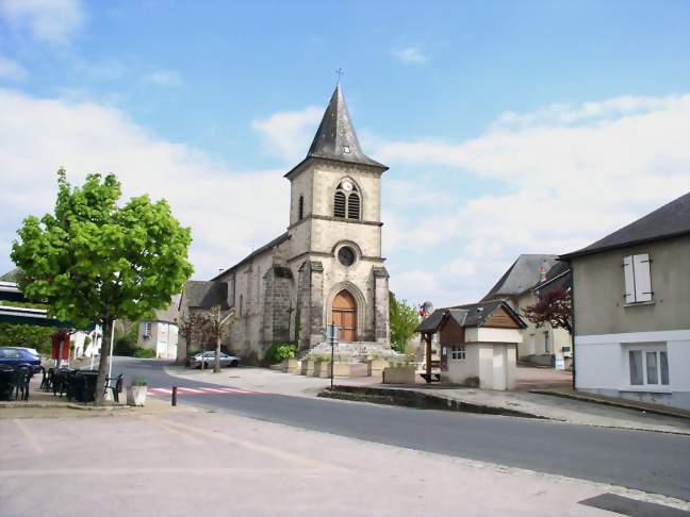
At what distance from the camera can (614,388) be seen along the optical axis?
56.6 feet

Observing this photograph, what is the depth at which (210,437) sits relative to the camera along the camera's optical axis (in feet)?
33.6

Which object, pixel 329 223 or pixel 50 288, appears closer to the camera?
pixel 50 288

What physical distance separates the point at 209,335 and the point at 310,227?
29.9 ft

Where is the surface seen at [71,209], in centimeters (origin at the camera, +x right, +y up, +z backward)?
(-653, 118, -1528)

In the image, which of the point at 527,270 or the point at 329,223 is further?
the point at 527,270

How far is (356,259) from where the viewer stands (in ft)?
129

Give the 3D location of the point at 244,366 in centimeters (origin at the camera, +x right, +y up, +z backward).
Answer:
(-660, -709, -4191)

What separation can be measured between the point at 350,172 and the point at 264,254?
821 cm

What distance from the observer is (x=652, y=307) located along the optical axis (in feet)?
54.2

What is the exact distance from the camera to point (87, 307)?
15359 millimetres

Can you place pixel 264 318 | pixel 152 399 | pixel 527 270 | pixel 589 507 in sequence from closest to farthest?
pixel 589 507 < pixel 152 399 < pixel 264 318 < pixel 527 270

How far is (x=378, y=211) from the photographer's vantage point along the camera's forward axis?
40812 millimetres

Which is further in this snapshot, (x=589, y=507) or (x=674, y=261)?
(x=674, y=261)

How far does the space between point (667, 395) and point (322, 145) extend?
96.8ft

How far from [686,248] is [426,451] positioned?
10.4 m

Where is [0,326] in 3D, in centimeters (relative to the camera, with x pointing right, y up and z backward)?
(-2340, -459, -4341)

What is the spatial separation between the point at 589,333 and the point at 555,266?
1055 inches

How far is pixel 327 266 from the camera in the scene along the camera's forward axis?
3847 centimetres

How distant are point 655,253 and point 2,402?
16.5 m

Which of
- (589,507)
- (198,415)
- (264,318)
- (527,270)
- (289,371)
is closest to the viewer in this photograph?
(589,507)

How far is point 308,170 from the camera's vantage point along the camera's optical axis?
40.4m

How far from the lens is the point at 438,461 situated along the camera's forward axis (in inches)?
328
